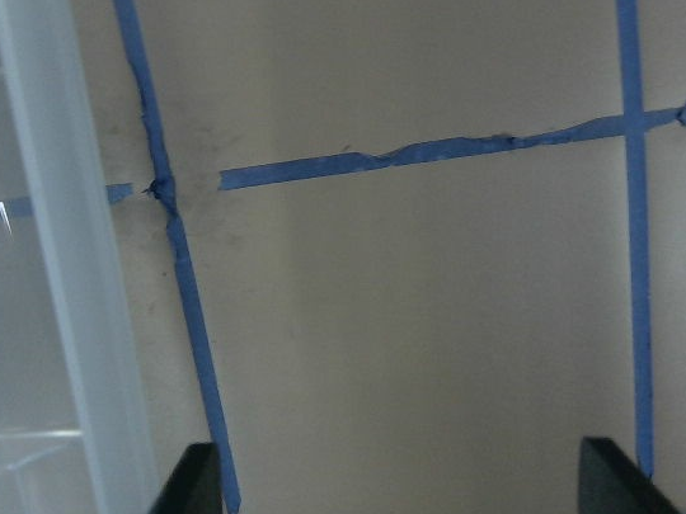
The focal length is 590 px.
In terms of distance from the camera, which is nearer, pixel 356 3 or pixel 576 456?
pixel 356 3

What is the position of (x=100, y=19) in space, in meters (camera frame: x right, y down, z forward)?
(-0.118, -0.116, 0.284)

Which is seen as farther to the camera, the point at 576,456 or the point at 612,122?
the point at 576,456

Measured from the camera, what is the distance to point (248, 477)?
1.141ft

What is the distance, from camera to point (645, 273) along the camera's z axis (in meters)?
0.31

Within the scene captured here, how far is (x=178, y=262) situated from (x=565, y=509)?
265mm

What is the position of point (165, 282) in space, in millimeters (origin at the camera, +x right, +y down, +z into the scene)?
(-95, 14, 318)

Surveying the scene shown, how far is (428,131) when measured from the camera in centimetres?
29.3

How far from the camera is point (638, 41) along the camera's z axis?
27.8cm

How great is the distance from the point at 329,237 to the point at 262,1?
121 mm

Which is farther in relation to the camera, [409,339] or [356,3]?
[409,339]

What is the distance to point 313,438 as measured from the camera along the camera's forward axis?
34.0 centimetres

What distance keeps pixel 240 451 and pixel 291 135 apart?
0.18 meters

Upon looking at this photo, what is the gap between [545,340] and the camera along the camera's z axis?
0.32 meters

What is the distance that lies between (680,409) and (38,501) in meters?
0.38

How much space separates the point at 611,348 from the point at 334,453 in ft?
0.54

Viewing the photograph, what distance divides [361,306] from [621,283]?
5.49 inches

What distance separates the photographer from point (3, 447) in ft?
1.14

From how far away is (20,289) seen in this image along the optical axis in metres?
0.32

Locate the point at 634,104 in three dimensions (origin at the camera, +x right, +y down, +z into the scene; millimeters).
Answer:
(145, -76, 286)

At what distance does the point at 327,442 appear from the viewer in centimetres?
34.0
